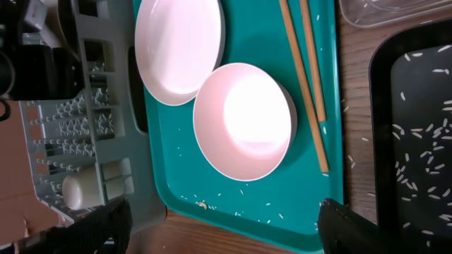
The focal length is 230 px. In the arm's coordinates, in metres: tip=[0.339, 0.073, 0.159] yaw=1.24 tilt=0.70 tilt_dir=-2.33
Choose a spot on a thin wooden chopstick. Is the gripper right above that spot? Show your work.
Thin wooden chopstick: pixel (322, 159)
Going straight down, the gripper lands at: (327, 142)
Gap right in the picture ≈ -0.003 m
Gap up in the picture ≈ -0.017 m
Picture right, in the arm's axes = (cos(yaw), sin(yaw)) = (cos(1.24), sin(1.24)) = (0.325, 0.946)
Picture up, in the arm's axes = (-sin(yaw), cos(yaw)) = (-0.946, 0.325)
Move = gap right · picture right + gap up · picture up = -0.003 · (0.325, 0.946) + (-0.017) · (-0.946, 0.325) = (0.015, -0.008) m
Target = tip + move = (0.339, 0.073) + (0.015, -0.008) = (0.354, 0.065) m
Distance to move = √(0.015² + (-0.008)²) = 0.017 m
Lined up (within 0.02 m)? 0.017 < 0.02, so yes
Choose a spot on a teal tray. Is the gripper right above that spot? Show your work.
Teal tray: pixel (295, 187)
Going straight down, the gripper lands at: (327, 142)
Gap right in the picture ≈ -0.030 m
Gap up in the picture ≈ -0.055 m
Picture right, in the arm's axes = (cos(yaw), sin(yaw)) = (cos(1.24), sin(1.24)) = (0.325, 0.946)
Picture up, in the arm's axes = (-sin(yaw), cos(yaw)) = (-0.946, 0.325)
Move = gap right · picture right + gap up · picture up = -0.030 · (0.325, 0.946) + (-0.055) · (-0.946, 0.325) = (0.042, -0.046) m
Target = tip + move = (0.339, 0.073) + (0.042, -0.046) = (0.381, 0.027) m
Distance to move = √(0.042² + (-0.046)²) = 0.062 m
Lined up (within 0.02 m)? 0.062 ≥ 0.02, so no
